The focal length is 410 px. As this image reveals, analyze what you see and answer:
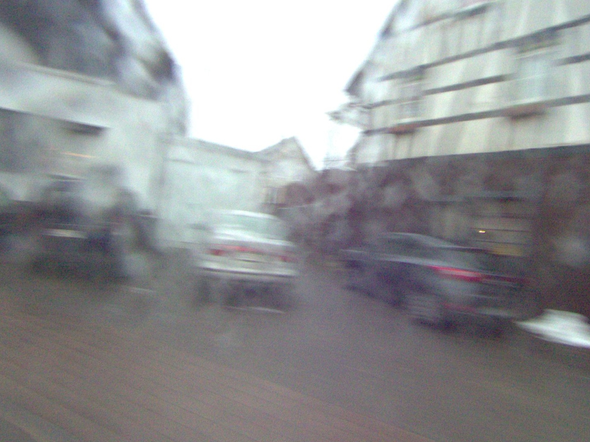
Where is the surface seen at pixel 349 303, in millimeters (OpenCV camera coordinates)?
(1061, 1539, 7764)

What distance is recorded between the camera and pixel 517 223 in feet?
27.5

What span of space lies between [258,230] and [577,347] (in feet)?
18.3

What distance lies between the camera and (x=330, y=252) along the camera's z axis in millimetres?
13170

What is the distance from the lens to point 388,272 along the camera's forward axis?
24.8ft

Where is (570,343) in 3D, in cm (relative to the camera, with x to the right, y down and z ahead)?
(468, 200, 652)

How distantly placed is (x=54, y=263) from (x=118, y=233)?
1.02 m

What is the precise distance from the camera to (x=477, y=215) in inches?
350

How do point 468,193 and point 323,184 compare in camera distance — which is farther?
point 323,184

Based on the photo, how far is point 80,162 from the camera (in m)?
11.7

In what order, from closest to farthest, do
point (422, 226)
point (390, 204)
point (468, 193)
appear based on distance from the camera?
point (468, 193), point (422, 226), point (390, 204)

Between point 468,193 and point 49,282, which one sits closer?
point 49,282

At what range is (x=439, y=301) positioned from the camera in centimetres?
620

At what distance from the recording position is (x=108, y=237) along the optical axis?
281 inches

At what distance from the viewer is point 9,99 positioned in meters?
11.1

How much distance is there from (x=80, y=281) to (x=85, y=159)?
5.63m

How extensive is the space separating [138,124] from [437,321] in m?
9.56

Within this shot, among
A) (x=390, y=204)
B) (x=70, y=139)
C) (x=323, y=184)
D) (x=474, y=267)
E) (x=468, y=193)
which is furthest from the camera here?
(x=323, y=184)

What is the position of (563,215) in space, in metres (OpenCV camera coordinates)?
(5.06, -0.11, 7.32)

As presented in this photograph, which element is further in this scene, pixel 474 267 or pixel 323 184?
pixel 323 184

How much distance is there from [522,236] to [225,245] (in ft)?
20.0

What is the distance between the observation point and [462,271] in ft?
20.1

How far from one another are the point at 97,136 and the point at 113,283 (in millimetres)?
5848
